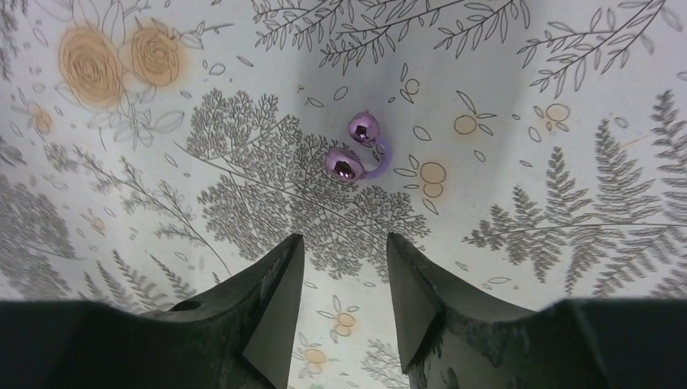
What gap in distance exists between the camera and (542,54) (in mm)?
128

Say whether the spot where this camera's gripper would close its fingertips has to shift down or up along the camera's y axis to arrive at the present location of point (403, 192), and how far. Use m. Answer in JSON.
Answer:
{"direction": "up", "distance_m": 0.021}

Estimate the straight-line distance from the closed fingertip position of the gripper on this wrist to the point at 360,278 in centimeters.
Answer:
4.1

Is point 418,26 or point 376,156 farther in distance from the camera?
point 376,156

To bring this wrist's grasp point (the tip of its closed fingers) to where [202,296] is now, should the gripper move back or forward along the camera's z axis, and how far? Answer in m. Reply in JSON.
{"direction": "back", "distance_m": 0.065}

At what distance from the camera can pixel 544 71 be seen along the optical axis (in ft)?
0.424

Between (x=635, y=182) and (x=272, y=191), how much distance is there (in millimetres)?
156

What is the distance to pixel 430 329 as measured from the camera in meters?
0.073

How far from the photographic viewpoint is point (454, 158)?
0.487ft

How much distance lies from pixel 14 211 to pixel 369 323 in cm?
24.5

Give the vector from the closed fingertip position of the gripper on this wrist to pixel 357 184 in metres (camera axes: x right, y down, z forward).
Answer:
(0.006, -0.025, 0.014)

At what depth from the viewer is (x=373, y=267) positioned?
6.99 inches

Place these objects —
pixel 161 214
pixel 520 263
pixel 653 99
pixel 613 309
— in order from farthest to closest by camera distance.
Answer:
pixel 161 214, pixel 520 263, pixel 653 99, pixel 613 309

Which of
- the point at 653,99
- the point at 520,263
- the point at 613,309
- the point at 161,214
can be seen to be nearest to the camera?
the point at 613,309

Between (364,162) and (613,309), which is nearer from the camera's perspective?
(613,309)

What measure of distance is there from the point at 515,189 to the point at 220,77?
0.461ft

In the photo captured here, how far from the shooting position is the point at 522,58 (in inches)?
5.10

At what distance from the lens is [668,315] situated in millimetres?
32

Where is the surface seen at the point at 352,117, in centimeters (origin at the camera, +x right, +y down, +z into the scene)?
(0.3, -3.6, 15.3)

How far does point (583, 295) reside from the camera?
0.161 metres

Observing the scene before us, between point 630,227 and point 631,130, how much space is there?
4.0 cm

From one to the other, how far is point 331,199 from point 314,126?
0.036 metres

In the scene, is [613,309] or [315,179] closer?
[613,309]

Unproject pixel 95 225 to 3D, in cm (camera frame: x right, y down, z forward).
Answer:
(-15.8, 1.7, 21.7)

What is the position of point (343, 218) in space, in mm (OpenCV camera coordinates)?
(-1, 10, 172)

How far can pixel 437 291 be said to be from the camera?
8.4 centimetres

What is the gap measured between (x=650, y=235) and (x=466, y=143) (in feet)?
0.271
